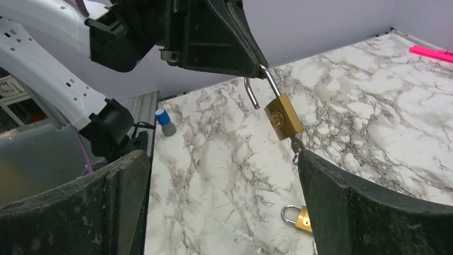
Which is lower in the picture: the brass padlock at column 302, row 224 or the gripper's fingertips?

the brass padlock at column 302, row 224

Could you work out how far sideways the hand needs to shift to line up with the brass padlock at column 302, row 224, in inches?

4.2 inches to the right

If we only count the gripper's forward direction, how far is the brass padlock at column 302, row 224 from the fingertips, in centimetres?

about 4.1 centimetres

